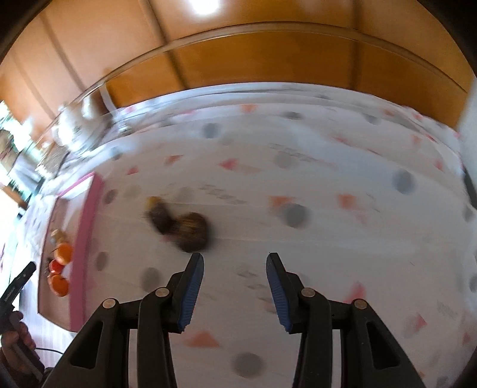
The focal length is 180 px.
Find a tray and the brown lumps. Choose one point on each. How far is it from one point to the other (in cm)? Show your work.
Tray: at (86, 227), depth: about 23.9 cm
Brown lumps: at (185, 227), depth: about 19.2 cm
Offset across the image: about 20.1 cm
Depth offset = 23.9 - 19.2 = 4.7 cm
Total distance = sqrt(offset across the image^2 + depth offset^2) = sqrt(20.1^2 + 4.7^2) = 20.6 cm
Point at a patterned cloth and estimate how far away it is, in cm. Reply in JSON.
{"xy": [328, 179], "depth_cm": 21.3}
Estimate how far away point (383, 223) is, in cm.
16.7
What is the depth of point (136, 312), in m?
0.065
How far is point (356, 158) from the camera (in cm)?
19.6
